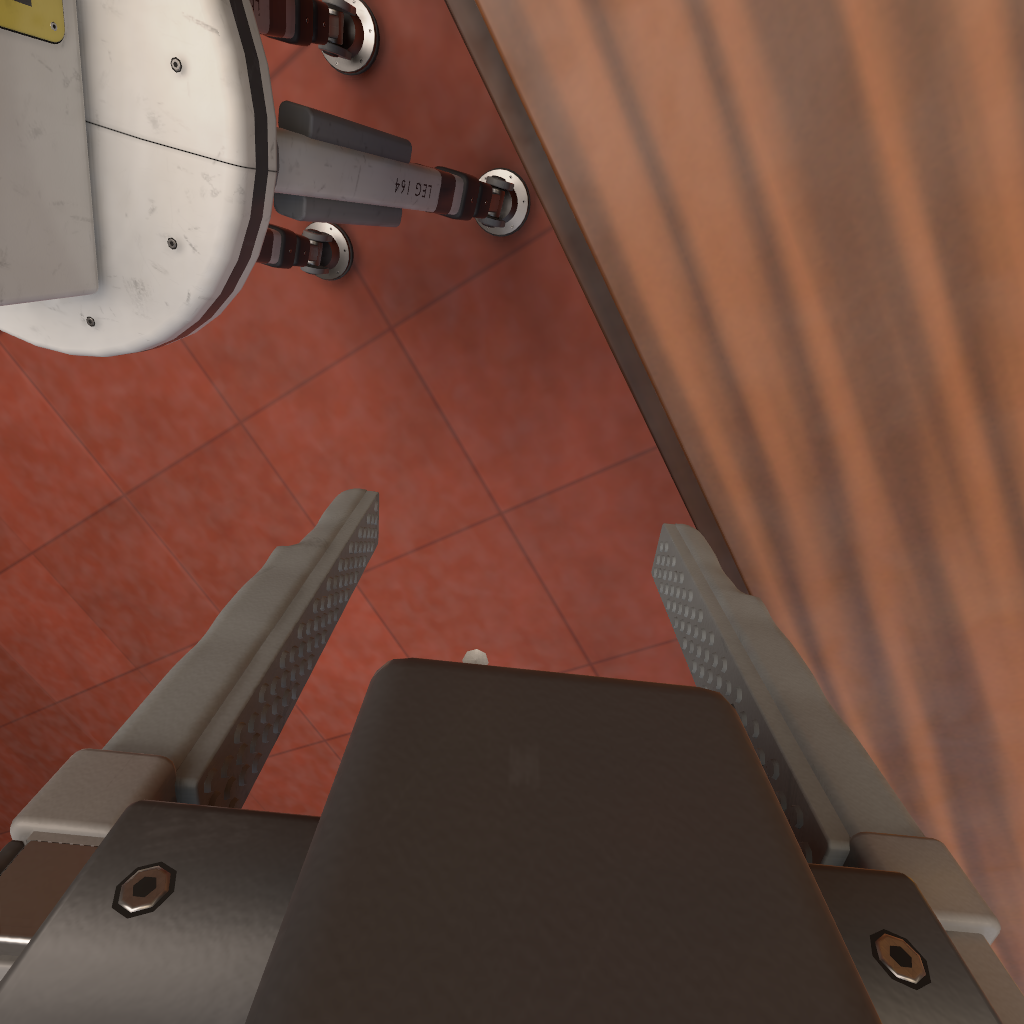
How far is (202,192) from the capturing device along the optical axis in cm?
36.4

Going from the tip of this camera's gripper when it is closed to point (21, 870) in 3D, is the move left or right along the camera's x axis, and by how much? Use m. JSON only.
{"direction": "left", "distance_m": 0.052}

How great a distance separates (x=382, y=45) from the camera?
890 millimetres

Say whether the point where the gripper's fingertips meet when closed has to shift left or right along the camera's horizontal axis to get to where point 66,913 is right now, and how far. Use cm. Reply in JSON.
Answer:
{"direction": "left", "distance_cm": 3.9}

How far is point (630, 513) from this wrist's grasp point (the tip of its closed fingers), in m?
1.00

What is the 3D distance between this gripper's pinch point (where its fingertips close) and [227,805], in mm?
102

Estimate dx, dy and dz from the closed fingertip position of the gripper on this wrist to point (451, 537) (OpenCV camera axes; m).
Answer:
(-0.133, 0.049, 1.090)

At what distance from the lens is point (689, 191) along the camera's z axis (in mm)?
211

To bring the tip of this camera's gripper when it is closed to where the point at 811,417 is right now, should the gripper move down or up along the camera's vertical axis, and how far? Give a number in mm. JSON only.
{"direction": "up", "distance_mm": 45}

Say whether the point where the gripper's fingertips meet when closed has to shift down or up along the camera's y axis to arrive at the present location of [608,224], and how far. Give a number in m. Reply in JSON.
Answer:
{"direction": "up", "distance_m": 0.116}

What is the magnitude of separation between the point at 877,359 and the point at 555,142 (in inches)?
5.76

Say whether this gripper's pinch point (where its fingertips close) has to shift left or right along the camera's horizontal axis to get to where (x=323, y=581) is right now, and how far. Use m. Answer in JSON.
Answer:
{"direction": "left", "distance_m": 0.040}

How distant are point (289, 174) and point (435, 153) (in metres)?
0.56

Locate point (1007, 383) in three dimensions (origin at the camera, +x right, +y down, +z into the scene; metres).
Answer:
(0.185, -0.048, 0.216)

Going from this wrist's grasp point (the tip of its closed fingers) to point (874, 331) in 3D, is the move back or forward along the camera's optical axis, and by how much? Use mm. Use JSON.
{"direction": "forward", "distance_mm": 49}

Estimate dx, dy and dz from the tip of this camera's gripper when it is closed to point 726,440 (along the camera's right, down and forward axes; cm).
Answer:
(9.0, -3.7, 7.9)

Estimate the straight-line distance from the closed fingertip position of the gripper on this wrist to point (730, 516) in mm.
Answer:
135

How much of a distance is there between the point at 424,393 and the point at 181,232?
753mm

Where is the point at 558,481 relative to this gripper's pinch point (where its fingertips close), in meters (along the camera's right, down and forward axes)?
(0.090, -0.066, 0.979)

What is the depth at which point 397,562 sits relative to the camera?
4.329 feet
